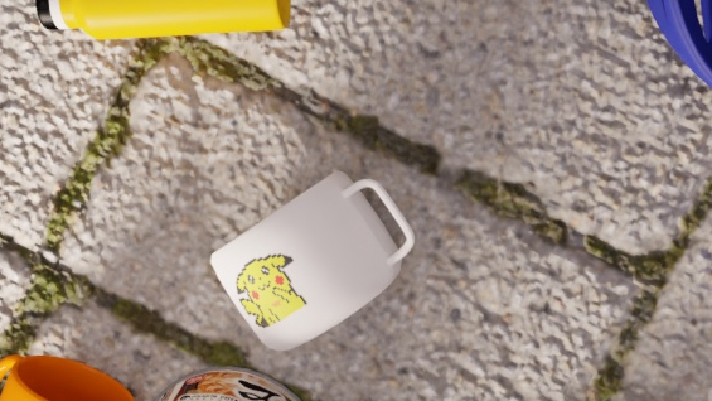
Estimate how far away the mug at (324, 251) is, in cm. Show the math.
Edges: (239, 312), (397, 206)
Physical size ≈ 10.6 cm
Apparent size = √((397 - 239)² + (312 - 206)²) = 190 px
Focal length ≈ 1160 px
Depth = focal length × physical size / apparent size = 1160 × 10.6 / 190 = 64.7 cm
